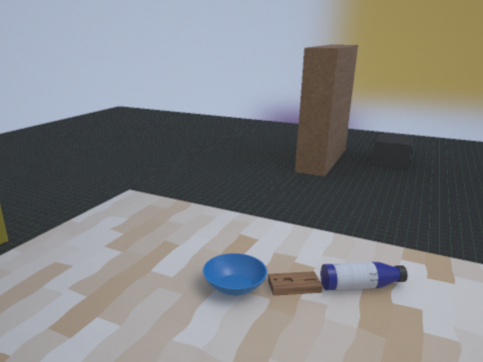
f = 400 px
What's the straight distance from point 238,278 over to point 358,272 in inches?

8.5

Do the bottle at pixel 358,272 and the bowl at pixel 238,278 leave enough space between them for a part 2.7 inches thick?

Yes.

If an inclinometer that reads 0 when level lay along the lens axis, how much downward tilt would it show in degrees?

20

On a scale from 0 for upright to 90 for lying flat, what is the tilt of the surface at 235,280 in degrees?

90

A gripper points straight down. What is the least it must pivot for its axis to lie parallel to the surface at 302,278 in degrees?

88

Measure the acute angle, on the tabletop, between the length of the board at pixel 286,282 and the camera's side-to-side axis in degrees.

9

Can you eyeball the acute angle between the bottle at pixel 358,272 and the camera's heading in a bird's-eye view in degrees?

82

